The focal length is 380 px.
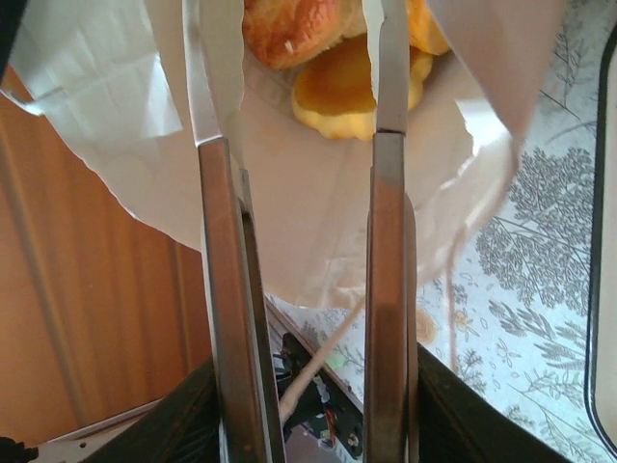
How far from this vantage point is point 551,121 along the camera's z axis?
22.6 centimetres

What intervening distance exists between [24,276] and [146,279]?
0.176 m

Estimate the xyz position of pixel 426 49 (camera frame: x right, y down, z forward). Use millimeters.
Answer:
(67, -106, 213)

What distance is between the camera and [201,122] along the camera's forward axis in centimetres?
8.3

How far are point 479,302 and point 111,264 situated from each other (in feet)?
1.863

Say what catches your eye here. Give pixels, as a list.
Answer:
- cord handle (323, 362)
- golden-brown bread (289, 29)

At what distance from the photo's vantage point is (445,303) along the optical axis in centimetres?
32.4

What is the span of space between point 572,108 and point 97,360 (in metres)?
0.772

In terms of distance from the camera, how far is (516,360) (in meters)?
0.275

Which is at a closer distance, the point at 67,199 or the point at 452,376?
the point at 452,376

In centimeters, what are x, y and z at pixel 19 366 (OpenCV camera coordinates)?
(-47.3, 21.3, 60.5)

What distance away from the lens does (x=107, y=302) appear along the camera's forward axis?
644 mm

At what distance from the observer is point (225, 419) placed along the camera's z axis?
2.80 inches

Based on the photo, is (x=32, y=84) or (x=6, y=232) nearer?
(x=32, y=84)

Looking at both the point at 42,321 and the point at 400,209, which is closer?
the point at 400,209

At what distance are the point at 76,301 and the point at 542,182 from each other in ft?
2.189

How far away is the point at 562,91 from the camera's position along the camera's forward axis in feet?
0.716

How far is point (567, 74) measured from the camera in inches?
8.46
